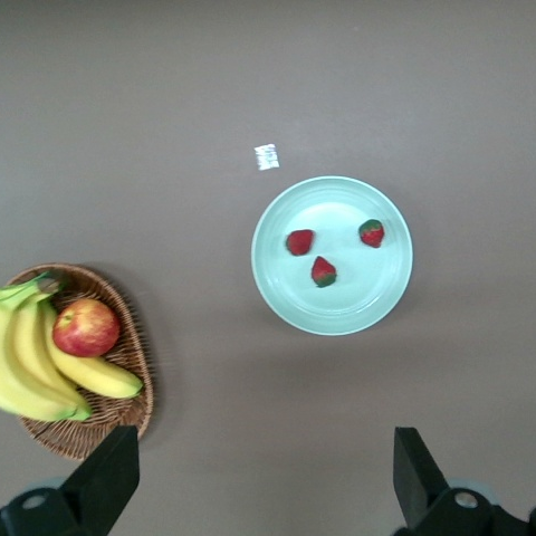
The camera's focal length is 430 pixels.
| small white scrap (x, y) | <265, 159> |
| apple (x, y) | <86, 325> |
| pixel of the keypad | not in view |
| pixel of the plate | <324, 310> |
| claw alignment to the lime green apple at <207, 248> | no lime green apple in view |
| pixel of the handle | no handle visible |
